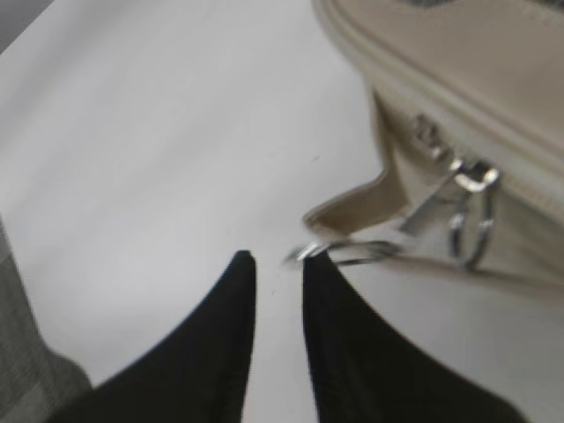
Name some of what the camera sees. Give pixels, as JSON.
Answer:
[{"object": "zipper", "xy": [471, 181]}]

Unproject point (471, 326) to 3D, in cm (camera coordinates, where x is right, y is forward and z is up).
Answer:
(6.3, 14.7, -4.4)

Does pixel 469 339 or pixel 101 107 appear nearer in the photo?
pixel 469 339

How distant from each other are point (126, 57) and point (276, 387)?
256mm

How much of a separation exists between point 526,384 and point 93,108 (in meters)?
0.304

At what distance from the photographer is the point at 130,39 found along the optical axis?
1.065ft

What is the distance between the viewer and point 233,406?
8.0cm

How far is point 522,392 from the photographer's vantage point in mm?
133

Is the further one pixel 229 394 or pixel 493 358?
pixel 493 358

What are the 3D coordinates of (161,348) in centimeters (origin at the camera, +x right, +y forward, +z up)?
(-2.1, 7.5, -2.6)

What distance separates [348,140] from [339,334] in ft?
0.469

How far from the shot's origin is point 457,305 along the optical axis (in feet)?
0.496

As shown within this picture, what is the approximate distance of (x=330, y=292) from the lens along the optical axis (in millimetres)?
93

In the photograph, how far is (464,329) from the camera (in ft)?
0.482

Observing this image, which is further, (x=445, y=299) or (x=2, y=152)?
(x=2, y=152)

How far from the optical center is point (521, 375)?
5.34 inches

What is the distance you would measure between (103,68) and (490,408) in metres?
0.339

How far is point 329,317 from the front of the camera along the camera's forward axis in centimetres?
8.4
